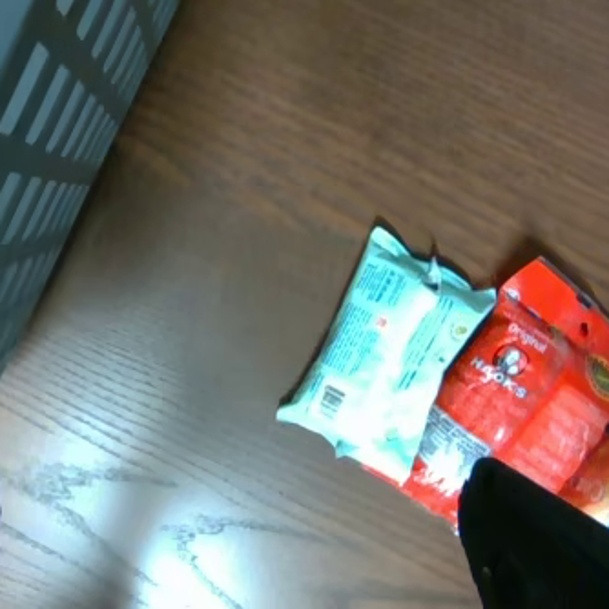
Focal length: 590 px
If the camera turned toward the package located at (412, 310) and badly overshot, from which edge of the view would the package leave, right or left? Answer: Left.
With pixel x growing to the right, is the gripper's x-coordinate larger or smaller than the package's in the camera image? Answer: Smaller.
